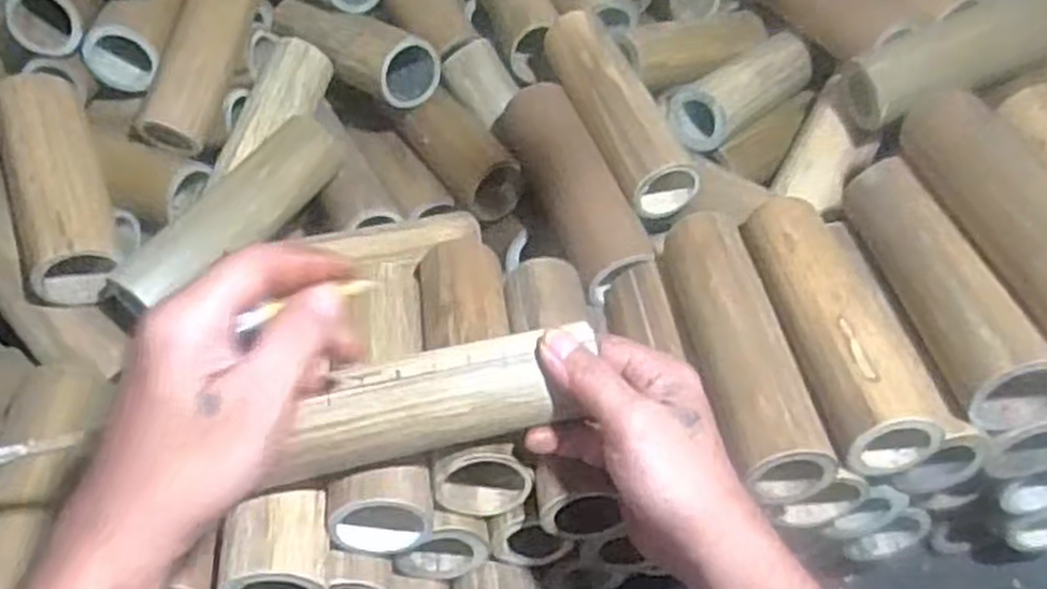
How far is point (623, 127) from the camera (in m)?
0.60
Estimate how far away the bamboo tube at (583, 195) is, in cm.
61.2
